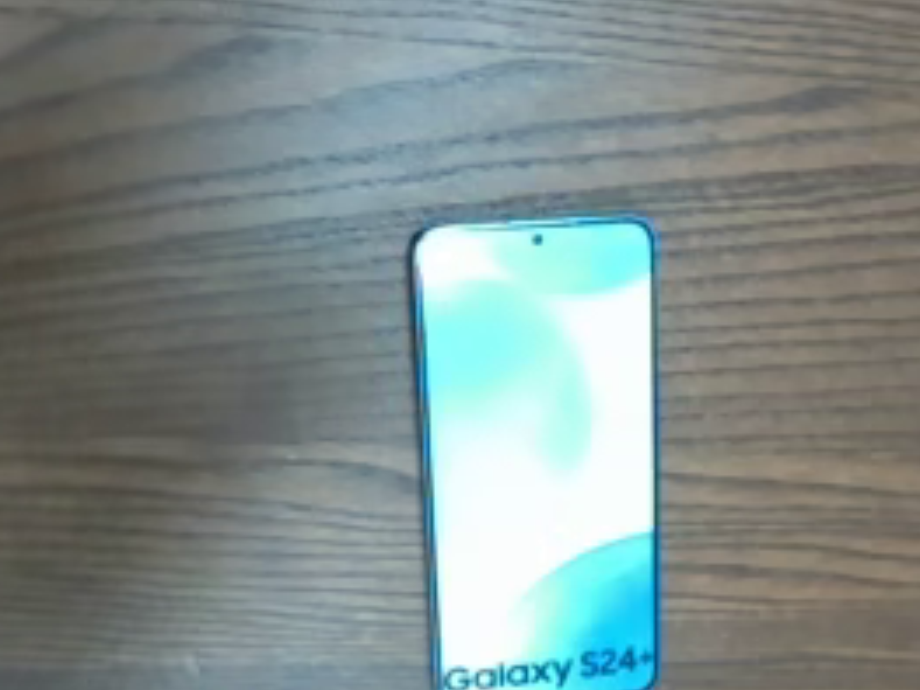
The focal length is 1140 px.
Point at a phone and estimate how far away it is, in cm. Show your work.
Location: (536, 288)
Endpoints: (426, 472), (656, 459)
Span in pixels = √((656 - 426)² + (472 - 459)²) = 230 px
Actual span ≈ 7.4 cm
Distance = focal length · actual span / span in pixels = 1140 · 7.4 / 230 = 36.7 cm
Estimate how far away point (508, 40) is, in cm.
33.7
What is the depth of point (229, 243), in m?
0.335
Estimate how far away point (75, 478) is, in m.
0.341
